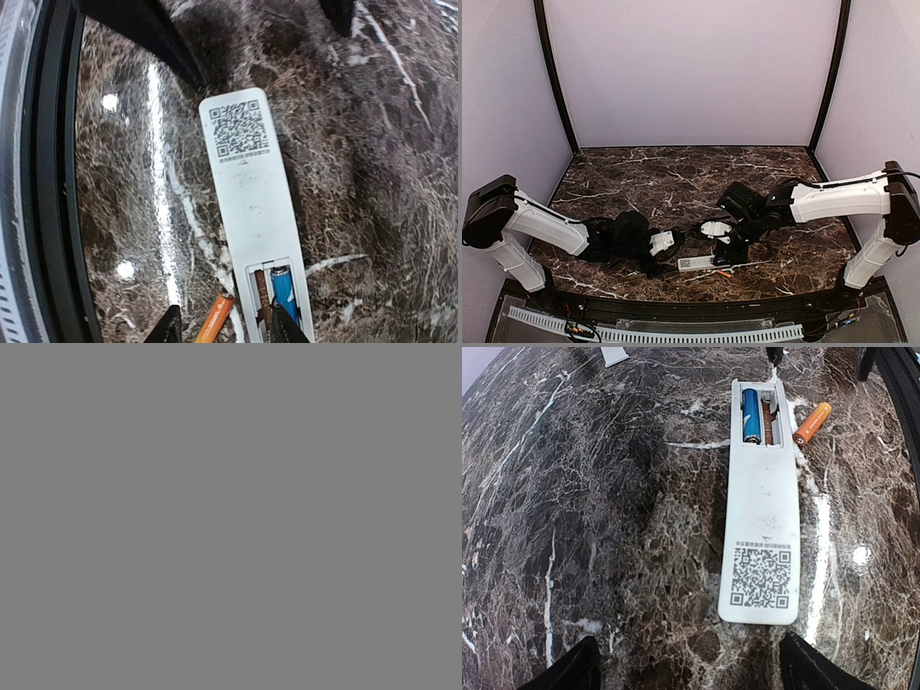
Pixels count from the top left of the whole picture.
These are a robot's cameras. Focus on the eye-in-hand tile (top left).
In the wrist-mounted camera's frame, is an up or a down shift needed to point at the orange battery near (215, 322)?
down
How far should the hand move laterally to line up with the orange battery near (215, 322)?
left 0.6 centimeters
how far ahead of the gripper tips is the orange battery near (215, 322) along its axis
2.9 centimeters
